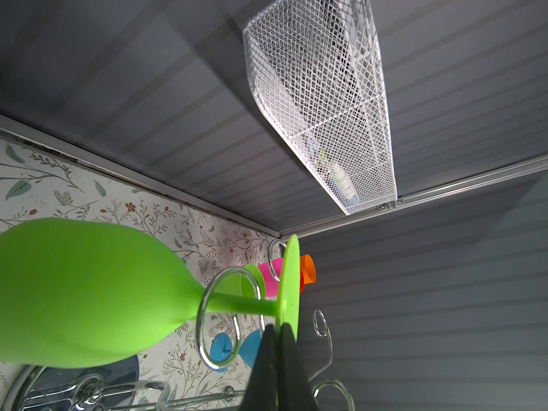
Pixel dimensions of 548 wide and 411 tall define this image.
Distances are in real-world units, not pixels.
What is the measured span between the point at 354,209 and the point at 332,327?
1.771ft

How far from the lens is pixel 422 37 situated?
30.8 cm

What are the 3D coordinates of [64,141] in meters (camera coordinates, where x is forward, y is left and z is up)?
(0.392, 0.352, 0.100)

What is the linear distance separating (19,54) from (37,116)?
107 millimetres

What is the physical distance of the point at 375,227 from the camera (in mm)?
865

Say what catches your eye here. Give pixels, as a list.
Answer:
- green wine glass (64, 291)

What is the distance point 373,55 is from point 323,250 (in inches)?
32.40

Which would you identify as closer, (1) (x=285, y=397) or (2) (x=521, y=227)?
(1) (x=285, y=397)

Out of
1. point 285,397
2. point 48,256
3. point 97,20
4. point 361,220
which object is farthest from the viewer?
point 361,220

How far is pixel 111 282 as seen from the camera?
117 millimetres

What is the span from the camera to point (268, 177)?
59.5 cm

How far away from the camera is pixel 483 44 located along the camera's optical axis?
32.5 centimetres

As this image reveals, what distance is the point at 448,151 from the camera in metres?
0.579

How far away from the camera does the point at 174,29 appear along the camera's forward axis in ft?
0.883

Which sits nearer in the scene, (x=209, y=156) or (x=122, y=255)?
(x=122, y=255)

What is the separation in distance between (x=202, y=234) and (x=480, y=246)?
821mm

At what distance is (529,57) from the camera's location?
352 millimetres

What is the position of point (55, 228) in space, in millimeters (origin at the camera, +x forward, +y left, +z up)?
(130, 121, -12)
